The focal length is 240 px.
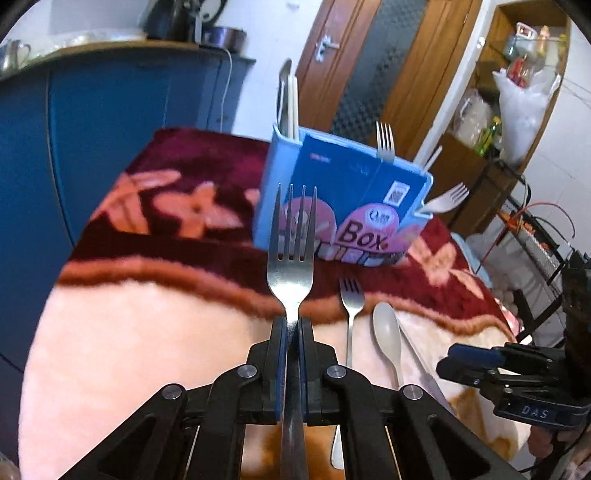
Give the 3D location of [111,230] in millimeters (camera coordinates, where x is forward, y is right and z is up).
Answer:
(210, -198, 15)

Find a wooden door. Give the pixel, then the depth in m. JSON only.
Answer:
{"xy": [379, 60], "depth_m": 1.067}

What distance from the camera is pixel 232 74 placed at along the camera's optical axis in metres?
1.056

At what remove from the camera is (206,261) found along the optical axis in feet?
0.657

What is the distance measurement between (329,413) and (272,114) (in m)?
1.579

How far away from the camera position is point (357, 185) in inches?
7.74

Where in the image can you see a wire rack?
[537,234]

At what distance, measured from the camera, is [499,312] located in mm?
285

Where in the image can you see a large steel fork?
(292, 242)

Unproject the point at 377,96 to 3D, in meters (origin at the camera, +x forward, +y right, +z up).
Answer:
(1.208, 0.478, 0.858)

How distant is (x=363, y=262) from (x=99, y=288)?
25.8 cm

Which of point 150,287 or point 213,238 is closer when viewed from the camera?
point 150,287

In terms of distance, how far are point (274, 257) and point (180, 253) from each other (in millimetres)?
103

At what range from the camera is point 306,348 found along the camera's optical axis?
89 millimetres

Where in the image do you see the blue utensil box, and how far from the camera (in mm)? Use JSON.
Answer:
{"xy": [339, 203], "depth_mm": 206}

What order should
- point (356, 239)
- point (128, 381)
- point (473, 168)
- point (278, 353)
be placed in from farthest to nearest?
1. point (473, 168)
2. point (356, 239)
3. point (128, 381)
4. point (278, 353)

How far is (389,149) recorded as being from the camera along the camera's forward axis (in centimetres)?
25.1

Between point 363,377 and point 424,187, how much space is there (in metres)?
0.197

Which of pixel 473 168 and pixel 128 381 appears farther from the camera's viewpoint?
pixel 473 168

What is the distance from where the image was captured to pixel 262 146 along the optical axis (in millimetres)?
454

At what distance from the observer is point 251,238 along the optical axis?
0.859 feet
